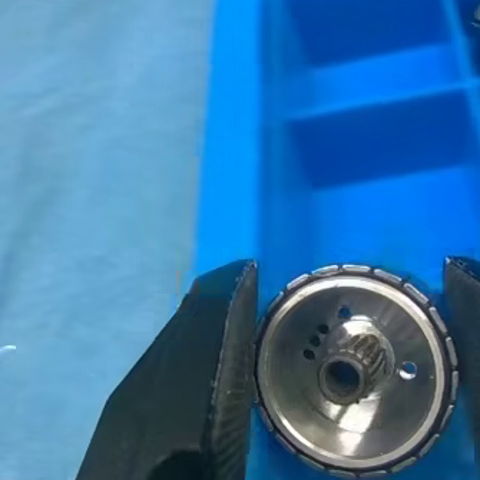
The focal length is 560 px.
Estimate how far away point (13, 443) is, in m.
0.175
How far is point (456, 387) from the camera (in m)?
0.099
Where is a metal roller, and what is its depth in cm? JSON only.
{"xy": [356, 361], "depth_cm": 10.0}
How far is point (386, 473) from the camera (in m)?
0.101
